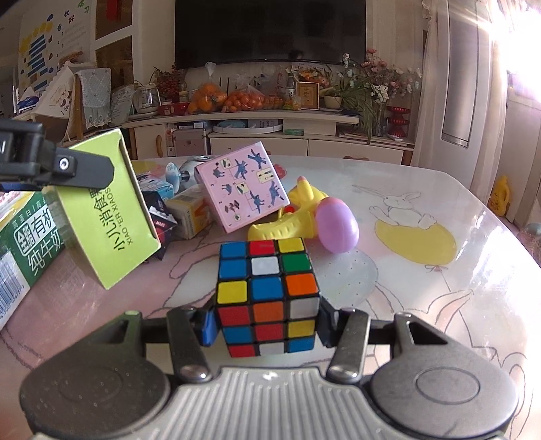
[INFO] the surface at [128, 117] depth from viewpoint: 54.8 in
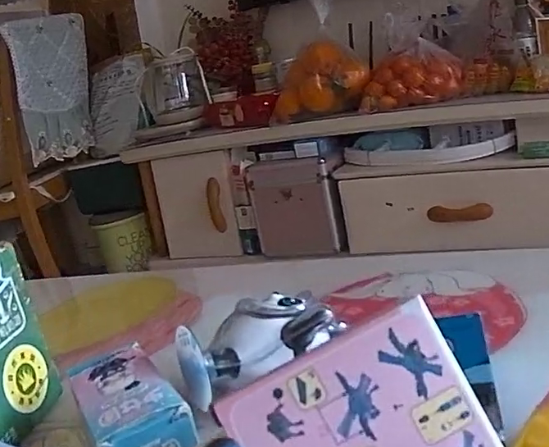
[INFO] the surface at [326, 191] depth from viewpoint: 52.9 in
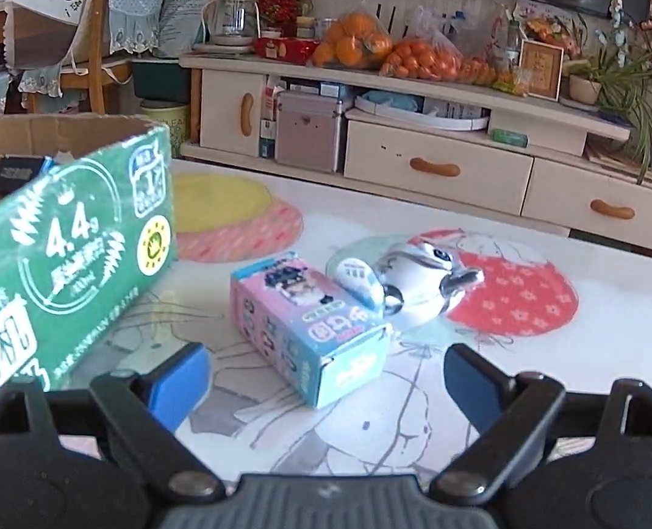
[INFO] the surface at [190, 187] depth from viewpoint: 16.2 in
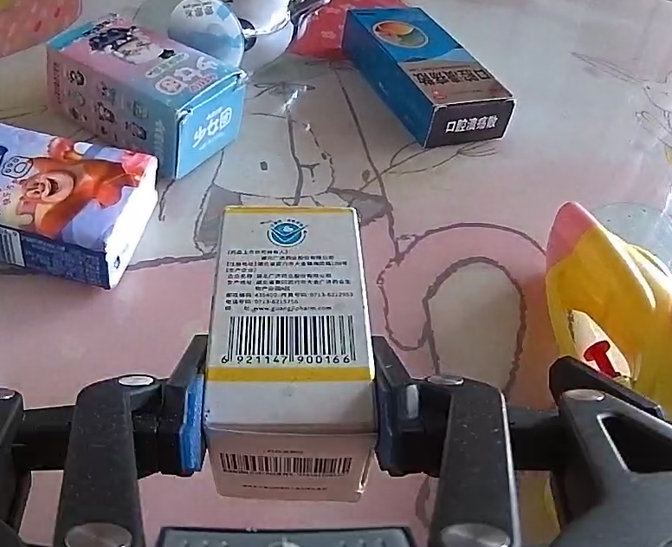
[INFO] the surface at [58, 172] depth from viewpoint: 8.2 in
